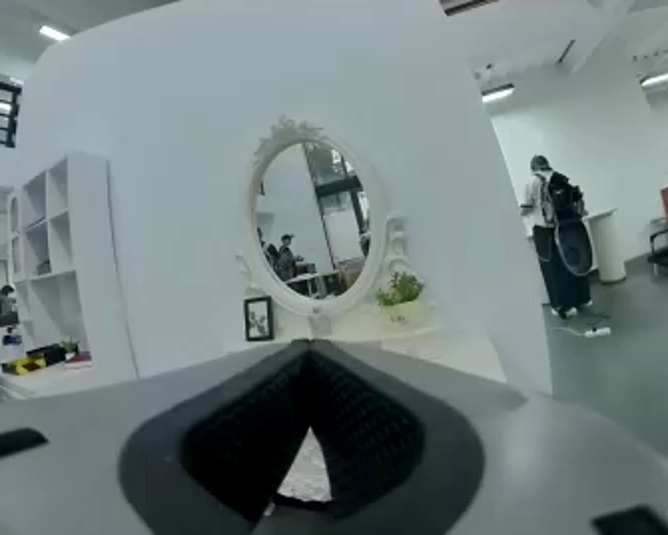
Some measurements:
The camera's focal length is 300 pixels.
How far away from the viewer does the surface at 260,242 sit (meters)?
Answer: It's 1.164m away.
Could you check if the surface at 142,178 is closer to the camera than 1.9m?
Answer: yes
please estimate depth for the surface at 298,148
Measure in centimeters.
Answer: It's roughly 106.1cm from the lens.
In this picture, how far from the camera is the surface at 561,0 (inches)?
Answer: Estimated at 70.8in.
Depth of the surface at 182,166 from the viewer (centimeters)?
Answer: Approximately 126.5cm.
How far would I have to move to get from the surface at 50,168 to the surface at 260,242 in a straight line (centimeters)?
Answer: approx 146.7cm
